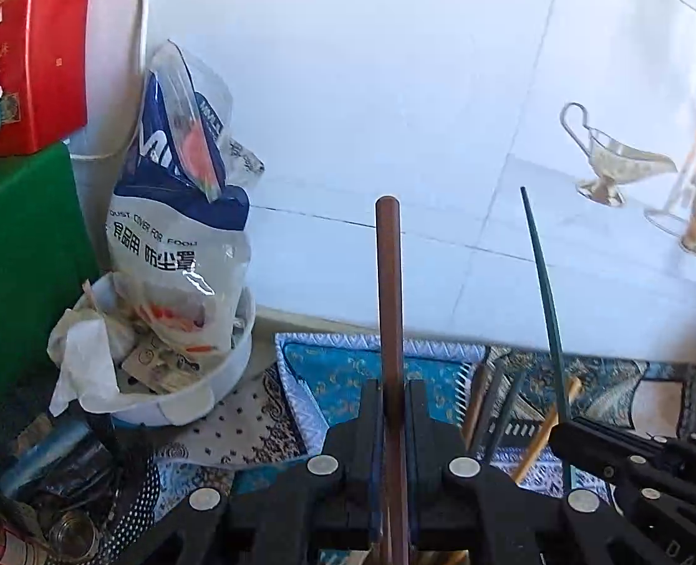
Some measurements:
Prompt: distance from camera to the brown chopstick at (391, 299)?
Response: 127 millimetres

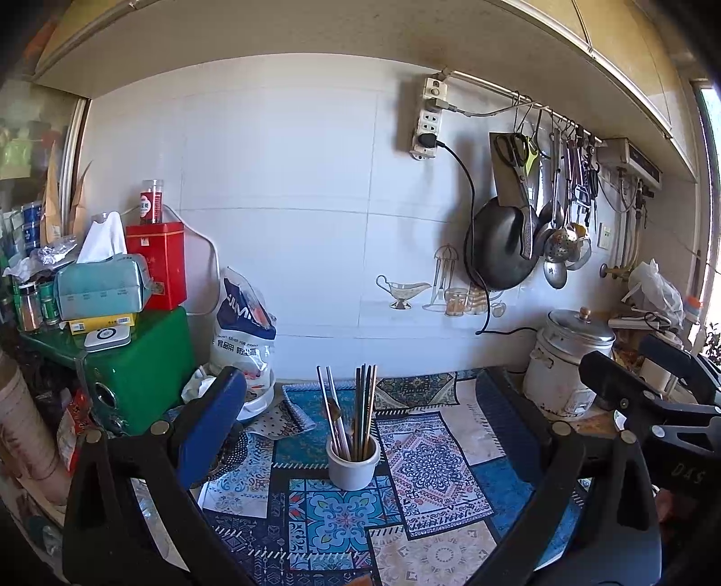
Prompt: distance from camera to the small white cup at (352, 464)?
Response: 384 millimetres

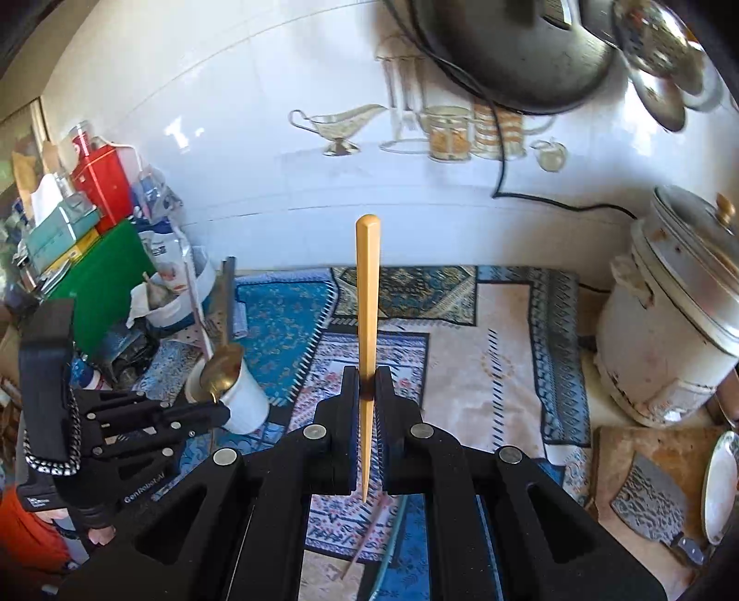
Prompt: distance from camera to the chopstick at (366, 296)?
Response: 96 millimetres

